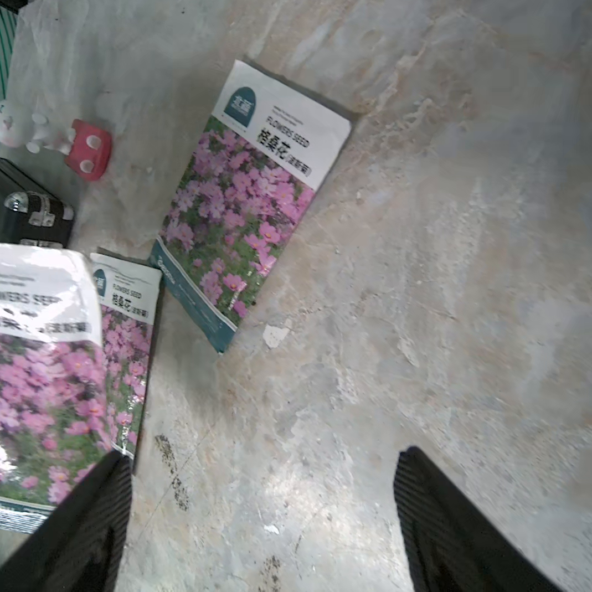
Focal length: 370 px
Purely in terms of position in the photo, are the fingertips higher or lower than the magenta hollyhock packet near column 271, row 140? Lower.
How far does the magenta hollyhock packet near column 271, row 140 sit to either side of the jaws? 1.0 cm to the right.
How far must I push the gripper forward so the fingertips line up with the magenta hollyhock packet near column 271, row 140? About 20.3 cm.
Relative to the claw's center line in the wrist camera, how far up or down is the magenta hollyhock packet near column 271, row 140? 3.9 cm up.
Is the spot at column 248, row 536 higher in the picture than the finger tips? No.
